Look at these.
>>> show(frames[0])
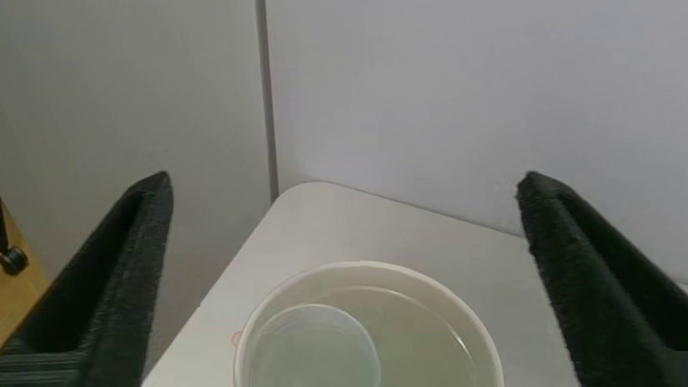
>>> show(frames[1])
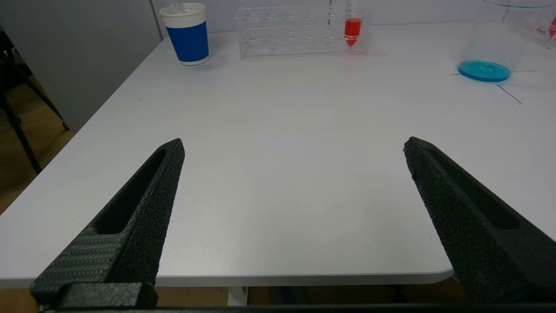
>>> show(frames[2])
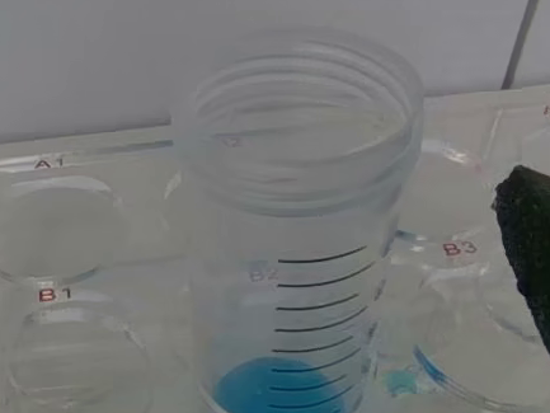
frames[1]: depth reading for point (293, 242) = 23 cm
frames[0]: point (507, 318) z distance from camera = 31 cm
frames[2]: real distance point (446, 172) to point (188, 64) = 9 cm
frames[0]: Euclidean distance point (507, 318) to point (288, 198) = 16 cm
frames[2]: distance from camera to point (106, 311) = 23 cm
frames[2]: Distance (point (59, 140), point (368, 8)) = 12 cm
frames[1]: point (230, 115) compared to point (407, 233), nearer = Point (407, 233)
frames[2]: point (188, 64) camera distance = 29 cm
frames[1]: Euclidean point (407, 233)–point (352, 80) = 28 cm
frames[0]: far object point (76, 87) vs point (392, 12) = Point (76, 87)
